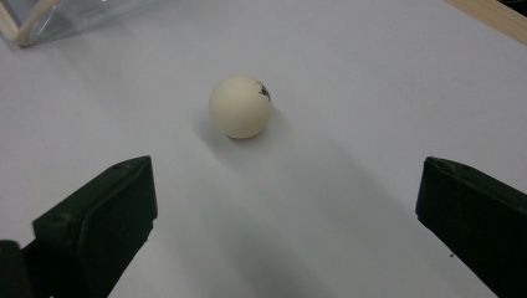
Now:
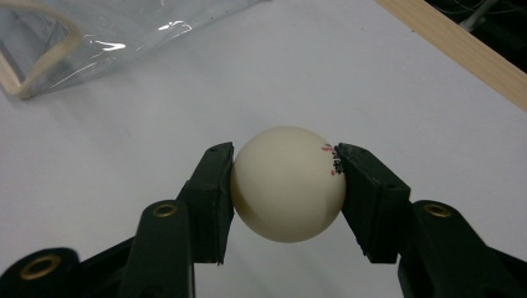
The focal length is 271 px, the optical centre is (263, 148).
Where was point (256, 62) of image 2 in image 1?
[251, 14]
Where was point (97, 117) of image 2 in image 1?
[92, 63]
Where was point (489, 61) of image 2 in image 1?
[501, 15]
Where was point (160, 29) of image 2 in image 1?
out of view
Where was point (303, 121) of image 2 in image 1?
[299, 65]
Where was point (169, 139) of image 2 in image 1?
[162, 81]
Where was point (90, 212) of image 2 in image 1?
[79, 145]
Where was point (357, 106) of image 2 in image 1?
[355, 51]
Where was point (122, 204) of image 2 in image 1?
[112, 138]
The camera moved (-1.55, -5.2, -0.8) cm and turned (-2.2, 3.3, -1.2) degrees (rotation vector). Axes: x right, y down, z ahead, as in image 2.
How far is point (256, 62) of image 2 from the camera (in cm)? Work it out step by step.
Match in image 1: (251, 14)
Lens distortion: small
With the camera's turn undone = (251, 14) rotated by (2.2, -3.3, 1.2) degrees = (238, 0)
Parallax in y = 0 - 62 = -62 px
Pixels from centre = 0 - 148 = -148 px
Depth = (focal length * move down - pixels from centre * move ahead) / parallax = (271 * (-5.2) - (-148) * (-0.8)) / (-62) = (-1409.2 - 118.4) / (-62) = -1527.6 / (-62) = 24.6 cm
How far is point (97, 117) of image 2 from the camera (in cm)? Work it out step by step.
Match in image 1: (92, 63)
Lens distortion: small
With the camera's turn undone = (92, 63) rotated by (2.2, -3.3, 1.2) degrees = (69, 44)
Parallax in y = 44 - 117 = -73 px
Pixels from centre = 44 - 148 = -104 px
Depth = (focal length * move down - pixels from centre * move ahead) / parallax = (271 * (-5.2) - (-104) * (-0.8)) / (-73) = (-1409.2 - 83.2) / (-73) = -1492.4 / (-73) = 20.4 cm
